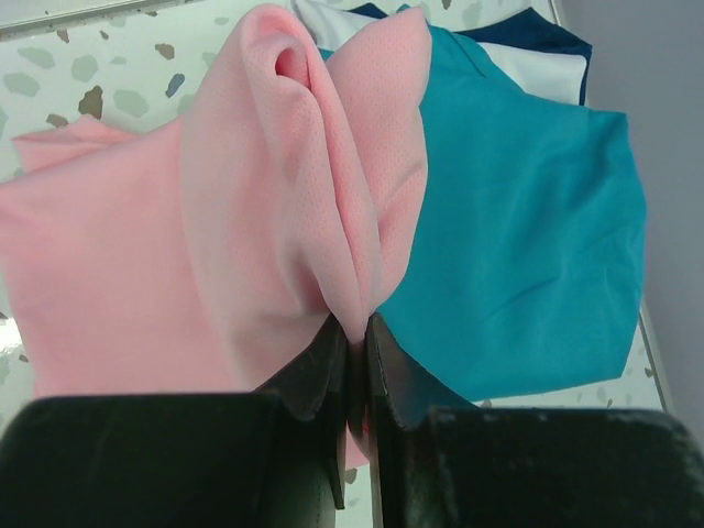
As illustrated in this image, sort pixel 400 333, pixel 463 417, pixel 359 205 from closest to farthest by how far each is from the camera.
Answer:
pixel 463 417 < pixel 359 205 < pixel 400 333

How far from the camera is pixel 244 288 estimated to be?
140 millimetres

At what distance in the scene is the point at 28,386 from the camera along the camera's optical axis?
23.4 cm

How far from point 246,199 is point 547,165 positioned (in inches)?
7.87

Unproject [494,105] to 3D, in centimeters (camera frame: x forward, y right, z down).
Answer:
(25.2, 7.8, -9.7)

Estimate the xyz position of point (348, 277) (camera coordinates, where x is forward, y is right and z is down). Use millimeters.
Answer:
(115, -3, 2)

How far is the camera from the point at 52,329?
0.181 meters

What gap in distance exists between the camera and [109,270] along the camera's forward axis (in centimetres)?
17.9

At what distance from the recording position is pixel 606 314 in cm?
26.8

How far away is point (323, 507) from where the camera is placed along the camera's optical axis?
0.069m

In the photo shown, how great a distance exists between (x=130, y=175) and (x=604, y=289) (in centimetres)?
26.5

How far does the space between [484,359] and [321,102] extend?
0.567 ft

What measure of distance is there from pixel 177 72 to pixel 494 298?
0.748ft

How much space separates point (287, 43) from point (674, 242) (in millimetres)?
399

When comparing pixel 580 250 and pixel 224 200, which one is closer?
pixel 224 200

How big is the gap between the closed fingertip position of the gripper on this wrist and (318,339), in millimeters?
35

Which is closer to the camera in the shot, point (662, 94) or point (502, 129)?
point (502, 129)

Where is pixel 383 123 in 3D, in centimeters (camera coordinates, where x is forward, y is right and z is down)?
(12.2, 0.6, -4.1)

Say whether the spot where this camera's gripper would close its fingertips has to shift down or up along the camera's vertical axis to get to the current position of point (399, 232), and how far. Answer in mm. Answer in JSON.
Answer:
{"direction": "up", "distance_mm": 29}

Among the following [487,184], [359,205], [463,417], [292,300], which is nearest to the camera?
[463,417]

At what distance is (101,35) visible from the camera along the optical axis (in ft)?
0.791

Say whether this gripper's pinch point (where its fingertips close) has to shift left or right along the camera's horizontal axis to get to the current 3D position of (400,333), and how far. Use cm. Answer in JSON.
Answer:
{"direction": "right", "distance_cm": 2.2}

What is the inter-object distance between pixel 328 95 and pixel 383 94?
0.015 meters

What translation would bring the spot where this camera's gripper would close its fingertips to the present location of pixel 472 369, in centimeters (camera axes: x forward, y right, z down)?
(8.9, 6.3, 3.6)

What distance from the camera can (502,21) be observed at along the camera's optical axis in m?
0.328

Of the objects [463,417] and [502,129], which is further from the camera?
[502,129]

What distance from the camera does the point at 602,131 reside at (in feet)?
0.922
